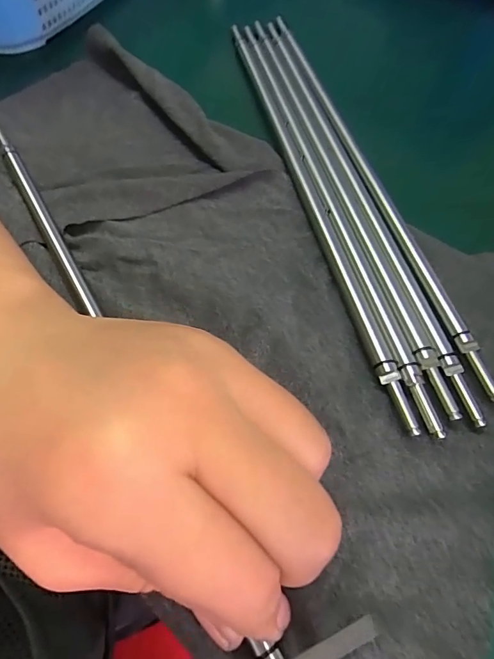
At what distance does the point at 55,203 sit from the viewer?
198 millimetres

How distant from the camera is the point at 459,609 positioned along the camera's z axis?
122 mm

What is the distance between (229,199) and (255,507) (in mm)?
151

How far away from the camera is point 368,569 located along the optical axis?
0.13 m

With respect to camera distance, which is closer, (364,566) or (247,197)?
(364,566)

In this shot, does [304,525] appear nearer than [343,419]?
Yes

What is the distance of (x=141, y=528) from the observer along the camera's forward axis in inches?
3.11

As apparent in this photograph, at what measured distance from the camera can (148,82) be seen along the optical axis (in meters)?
0.23

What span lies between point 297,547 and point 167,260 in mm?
124

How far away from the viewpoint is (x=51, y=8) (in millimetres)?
256

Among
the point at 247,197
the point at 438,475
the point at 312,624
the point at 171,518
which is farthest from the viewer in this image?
the point at 247,197

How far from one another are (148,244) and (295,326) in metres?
0.07

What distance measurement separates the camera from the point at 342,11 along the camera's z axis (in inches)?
15.18

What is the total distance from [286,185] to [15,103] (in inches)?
6.42

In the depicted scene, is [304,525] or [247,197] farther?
[247,197]

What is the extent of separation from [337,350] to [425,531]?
0.07m

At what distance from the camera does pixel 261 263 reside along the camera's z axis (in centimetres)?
18.5

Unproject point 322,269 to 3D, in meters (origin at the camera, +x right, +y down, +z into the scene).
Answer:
(0.032, -0.026, 0.183)

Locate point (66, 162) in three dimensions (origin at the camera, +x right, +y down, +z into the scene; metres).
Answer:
(-0.093, -0.087, 0.219)

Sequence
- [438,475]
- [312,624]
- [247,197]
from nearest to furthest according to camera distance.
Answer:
[312,624] < [438,475] < [247,197]

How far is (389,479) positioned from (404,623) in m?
0.04

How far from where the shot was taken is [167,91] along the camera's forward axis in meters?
0.23

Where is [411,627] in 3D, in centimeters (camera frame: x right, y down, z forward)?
(4.6, 8.3, 11.8)
